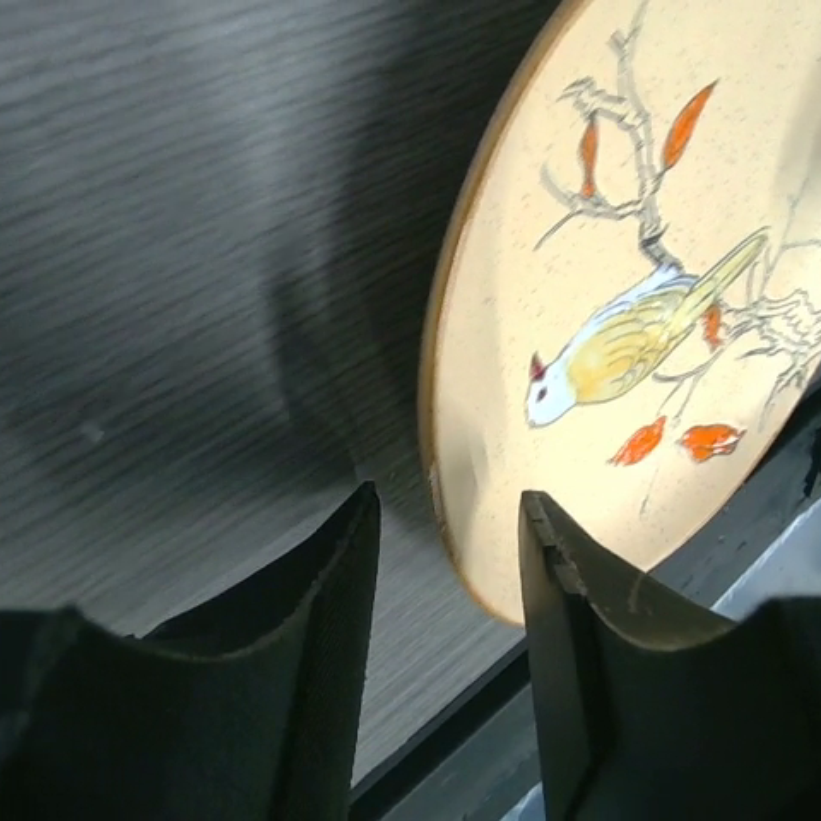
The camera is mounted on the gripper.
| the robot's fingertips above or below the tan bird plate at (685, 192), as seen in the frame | below |
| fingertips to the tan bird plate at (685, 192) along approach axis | 6.6 centimeters |
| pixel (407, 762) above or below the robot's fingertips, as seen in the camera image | below |
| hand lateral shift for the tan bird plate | 5.7 centimeters to the right |
